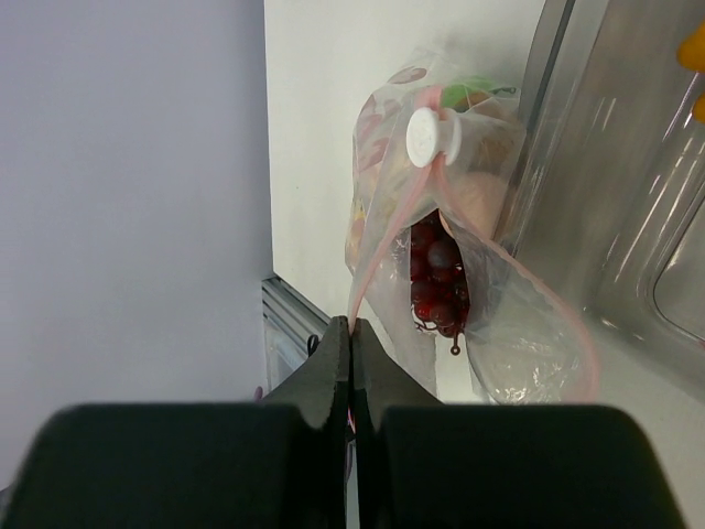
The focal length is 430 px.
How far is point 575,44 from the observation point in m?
0.200

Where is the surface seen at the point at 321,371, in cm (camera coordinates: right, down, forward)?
(-0.8, 2.2, 9.4)

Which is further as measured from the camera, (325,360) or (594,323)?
(594,323)

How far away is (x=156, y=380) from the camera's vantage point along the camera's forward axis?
0.779 m

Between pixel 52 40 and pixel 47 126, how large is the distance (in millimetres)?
103

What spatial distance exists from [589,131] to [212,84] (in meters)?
0.559

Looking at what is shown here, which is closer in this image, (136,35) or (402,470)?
(402,470)

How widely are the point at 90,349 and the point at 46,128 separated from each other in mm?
341

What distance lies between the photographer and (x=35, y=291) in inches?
24.05

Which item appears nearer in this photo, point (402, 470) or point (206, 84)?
point (402, 470)

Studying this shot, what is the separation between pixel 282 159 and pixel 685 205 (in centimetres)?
52.4

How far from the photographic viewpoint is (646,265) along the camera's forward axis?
273 millimetres

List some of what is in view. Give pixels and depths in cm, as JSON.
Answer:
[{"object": "bag", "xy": [441, 265], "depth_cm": 28.5}]

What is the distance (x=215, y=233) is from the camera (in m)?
0.742

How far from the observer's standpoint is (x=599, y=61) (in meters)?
0.271

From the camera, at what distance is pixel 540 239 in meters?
0.331

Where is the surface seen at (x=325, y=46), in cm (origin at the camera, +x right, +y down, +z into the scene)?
(-3.7, -26.3, 50.7)

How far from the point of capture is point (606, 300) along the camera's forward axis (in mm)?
298
